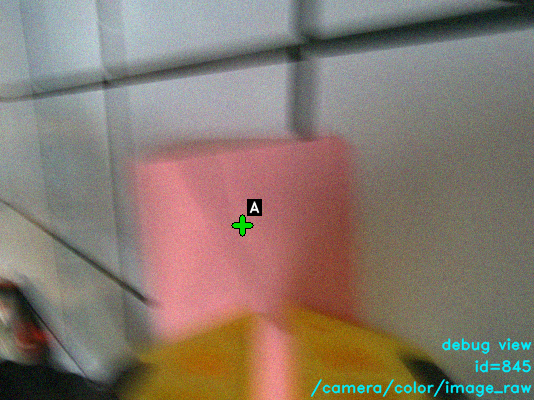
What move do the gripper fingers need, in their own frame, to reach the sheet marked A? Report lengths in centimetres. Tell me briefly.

The move is 0.9 centimeters to the left, 2.3 centimeters up and 1.7 centimeters forward.

